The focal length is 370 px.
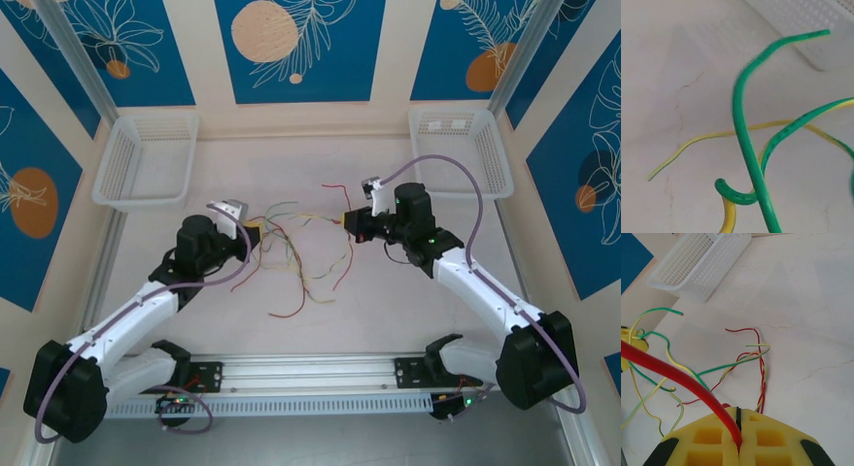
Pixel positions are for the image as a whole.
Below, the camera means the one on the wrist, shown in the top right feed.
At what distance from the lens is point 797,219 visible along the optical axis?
36.2cm

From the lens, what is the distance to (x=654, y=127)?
1.225ft

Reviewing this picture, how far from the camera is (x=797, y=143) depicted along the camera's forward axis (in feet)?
1.454

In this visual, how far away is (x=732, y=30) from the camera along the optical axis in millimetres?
575

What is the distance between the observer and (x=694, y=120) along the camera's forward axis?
0.404 meters

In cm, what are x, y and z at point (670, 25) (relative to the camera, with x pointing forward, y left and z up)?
(52.3, 9.6, 13.0)

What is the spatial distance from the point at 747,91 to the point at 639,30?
165mm

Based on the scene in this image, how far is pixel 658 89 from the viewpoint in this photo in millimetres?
418

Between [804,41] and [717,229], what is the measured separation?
1.161 feet

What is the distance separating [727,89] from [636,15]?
17.4 cm

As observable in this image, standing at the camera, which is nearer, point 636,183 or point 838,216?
point 636,183

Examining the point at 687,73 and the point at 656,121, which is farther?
the point at 687,73

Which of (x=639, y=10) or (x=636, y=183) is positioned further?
(x=639, y=10)

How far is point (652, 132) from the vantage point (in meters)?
0.368

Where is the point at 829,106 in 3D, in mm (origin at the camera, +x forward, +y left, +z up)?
(512, -120, 13)

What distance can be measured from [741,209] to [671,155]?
85 millimetres

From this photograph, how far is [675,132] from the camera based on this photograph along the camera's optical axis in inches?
14.98

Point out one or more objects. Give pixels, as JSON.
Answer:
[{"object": "yellow wire", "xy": [723, 232]}]
